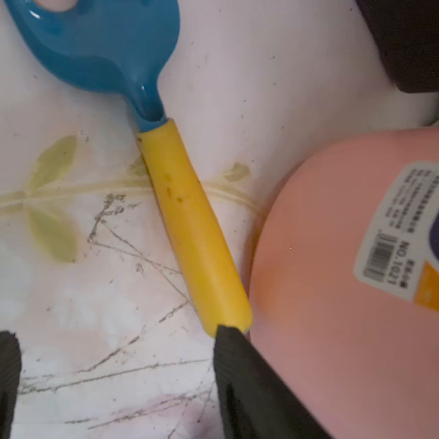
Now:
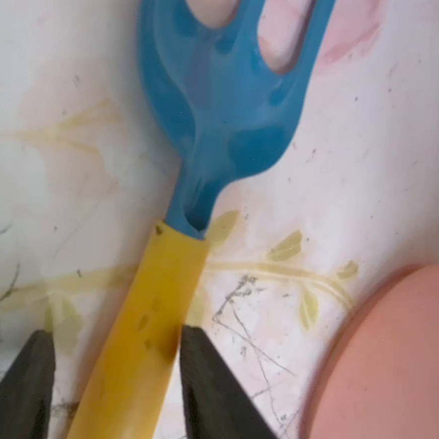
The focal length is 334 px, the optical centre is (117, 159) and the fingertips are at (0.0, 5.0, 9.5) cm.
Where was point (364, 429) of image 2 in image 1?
[276, 307]
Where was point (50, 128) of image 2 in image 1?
out of view
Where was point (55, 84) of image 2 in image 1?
out of view
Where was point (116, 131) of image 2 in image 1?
out of view
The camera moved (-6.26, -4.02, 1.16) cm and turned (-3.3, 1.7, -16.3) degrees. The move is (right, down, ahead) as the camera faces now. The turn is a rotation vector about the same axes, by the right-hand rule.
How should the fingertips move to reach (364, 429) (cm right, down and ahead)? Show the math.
Match in image 1: (276, 307)
Lens distortion: small
Corrected for the turn = (276, 307) rotated by (3.3, -1.7, 16.3) degrees = (217, 319)
Shift in x = 217 - 364 = -147 px
Pixels from centre = 217 - 117 = 100 px
Depth = (focal length * move right - pixels from centre * move ahead) / shift = (334 * (-6.26) - 100 * 1.16) / (-147) = (-2090.84 - 116) / (-147) = -2206.84 / (-147) = 15.0 cm
Right of the camera ≈ 11.2 cm
Down from the camera ≈ 11.4 cm
From the fingertips = (right, down, depth) - fingertips = (11.2, 11.4, 15.0) - (0.0, 5.0, 9.5) = (11.2, 6.4, 5.5) cm
Between the fingers? no
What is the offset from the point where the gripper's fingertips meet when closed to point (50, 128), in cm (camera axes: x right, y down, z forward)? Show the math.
Match in image 1: out of view, so can't triangulate
Depth ≈ 8.7 cm
Right of the camera = (x - centre x) * depth / focal length = (50 - 117) * 8.7 / 334 = -1.7 cm
Down from the camera = (y - centre y) * depth / focal length = (128 - 159) * 8.7 / 334 = -0.8 cm
From the fingertips = (right, down, depth) - fingertips = (-1.7, -0.8, 8.7) - (0.0, 5.0, 9.5) = (-1.7, -5.8, -0.8) cm
Between the fingers? no
